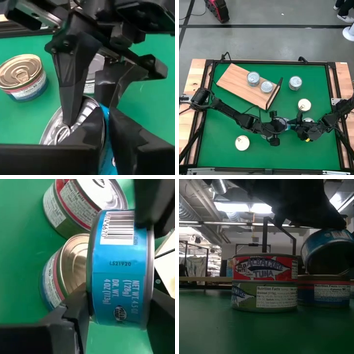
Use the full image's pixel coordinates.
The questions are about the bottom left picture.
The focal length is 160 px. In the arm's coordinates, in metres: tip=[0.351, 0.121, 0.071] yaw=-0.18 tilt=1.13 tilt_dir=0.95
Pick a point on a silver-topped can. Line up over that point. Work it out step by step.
Silver-topped can: pixel (63, 269)
Where the gripper would land: (56, 314)
Error right in the image ≈ -0.025 m (as if seen from straight overhead; perspective puts the point's pixel right of the landing spot)
Error up in the image ≈ 0.019 m
Image right, in the arm's axes = (cos(yaw), sin(yaw)) = (cos(-0.18), sin(-0.18)) = (0.984, -0.179)
Image up, in the arm's axes = (-sin(yaw), cos(yaw)) = (0.179, 0.984)
Move = error right × image right + error up × image up = -0.025 × (0.984, -0.179) + 0.019 × (0.179, 0.984) = (-0.021, 0.023) m
Goal = tip + move = (0.351, 0.121) + (-0.021, 0.023) = (0.330, 0.144) m
Length of the move = √((-0.021)² + 0.023²) = 0.031 m
Lined up before moving (within 0.02 m)? 0.031 ≥ 0.02, so no
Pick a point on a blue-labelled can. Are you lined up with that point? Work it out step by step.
Blue-labelled can: pixel (120, 264)
Where the gripper would land: (56, 314)
Error right in the image ≈ -0.022 m (as if seen from straight overhead; perspective puts the point's pixel right of the landing spot)
Error up in the image ≈ -0.001 m
Image right, in the arm's axes = (cos(yaw), sin(yaw)) = (cos(-0.18), sin(-0.18)) = (0.984, -0.179)
Image up, in the arm's axes = (-sin(yaw), cos(yaw)) = (0.179, 0.984)
Move = error right × image right + error up × image up = -0.022 × (0.984, -0.179) + (-0.001) × (0.179, 0.984) = (-0.022, 0.003) m
Goal = tip + move = (0.351, 0.121) + (-0.022, 0.003) = (0.329, 0.124) m
Length of the move = √((-0.022)² + 0.003²) = 0.022 m
Lined up (within 0.02 m)? 0.022 ≥ 0.02, so no
